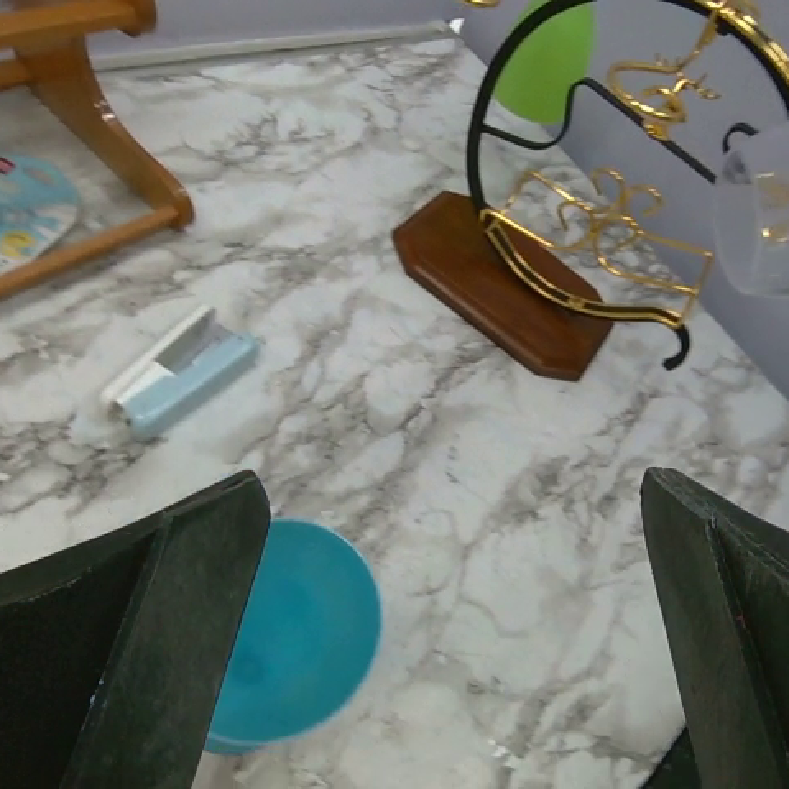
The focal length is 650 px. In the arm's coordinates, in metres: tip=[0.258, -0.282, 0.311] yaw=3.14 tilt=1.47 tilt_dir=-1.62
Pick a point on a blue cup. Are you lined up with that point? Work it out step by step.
Blue cup: pixel (334, 600)
Where the gripper would land, going straight down: (291, 676)
Error right in the image ≈ 0.005 m
Error up in the image ≈ 0.020 m
Image right, in the arm's axes = (cos(yaw), sin(yaw)) = (cos(3.14), sin(3.14)) = (-1.000, 0.002)
Image up, in the arm's axes = (-sin(yaw), cos(yaw)) = (-0.002, -1.000)
Move = error right · image right + error up · image up = 0.005 · (-1.000, 0.002) + 0.020 · (-0.002, -1.000) = (-0.005, -0.020) m
Target = tip + move = (0.258, -0.282) + (-0.005, -0.020) = (0.253, -0.302) m
Distance to move = √((-0.005)² + (-0.020)²) = 0.021 m
Lined up (within 0.02 m)? 0.021 ≥ 0.02, so no
